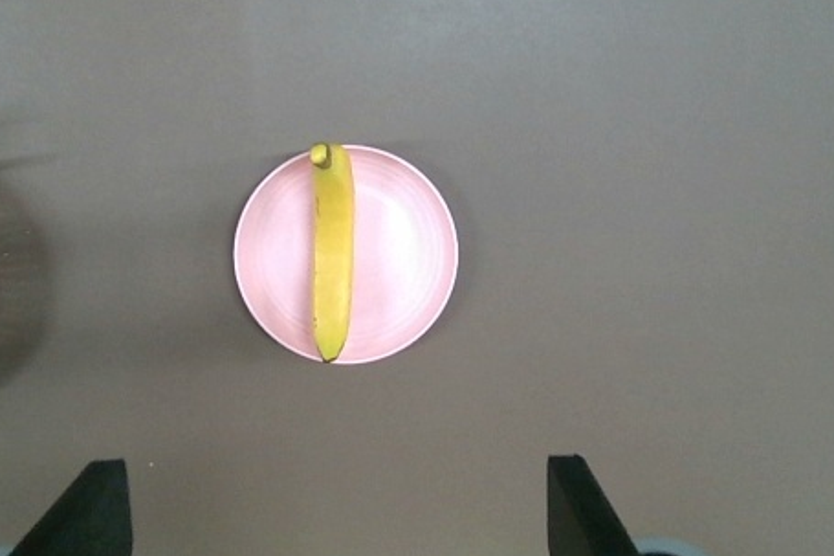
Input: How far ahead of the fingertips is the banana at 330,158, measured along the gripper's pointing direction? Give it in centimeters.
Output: 42.3 cm.
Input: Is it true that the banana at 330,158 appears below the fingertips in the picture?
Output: No.
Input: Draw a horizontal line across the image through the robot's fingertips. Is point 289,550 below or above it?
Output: Below.
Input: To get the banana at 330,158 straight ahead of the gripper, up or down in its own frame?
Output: Up.
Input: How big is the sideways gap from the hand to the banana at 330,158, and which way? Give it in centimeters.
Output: 3.0 cm to the left.
